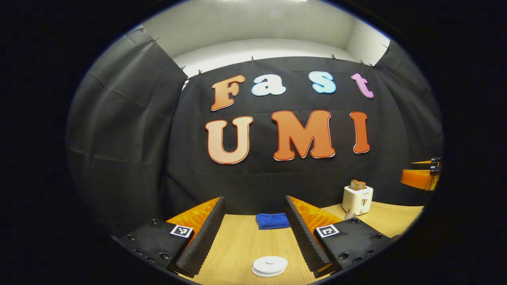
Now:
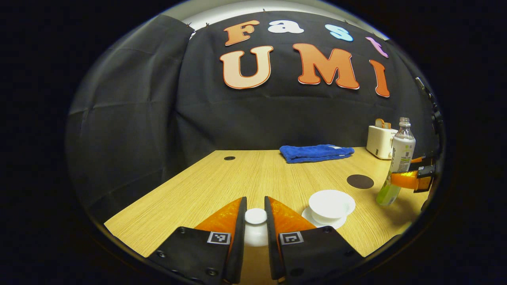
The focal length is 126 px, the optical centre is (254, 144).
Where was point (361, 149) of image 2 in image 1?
[336, 206]
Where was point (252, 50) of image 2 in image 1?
[233, 120]
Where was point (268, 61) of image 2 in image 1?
[247, 136]
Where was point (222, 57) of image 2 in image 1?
[207, 126]
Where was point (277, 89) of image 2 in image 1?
[254, 166]
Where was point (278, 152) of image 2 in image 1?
[254, 218]
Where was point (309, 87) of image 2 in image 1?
[284, 163]
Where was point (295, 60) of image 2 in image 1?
[272, 133]
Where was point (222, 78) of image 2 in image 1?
[207, 150]
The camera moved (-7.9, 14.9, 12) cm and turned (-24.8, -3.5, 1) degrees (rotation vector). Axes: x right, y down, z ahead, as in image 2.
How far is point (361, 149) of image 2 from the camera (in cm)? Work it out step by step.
In image 1: (336, 206)
Lens distortion: too large to triangulate
Depth ≈ 58.4 cm
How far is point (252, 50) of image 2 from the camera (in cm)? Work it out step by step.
In image 1: (233, 120)
Lens distortion: too large to triangulate
Depth ≈ 56.6 cm
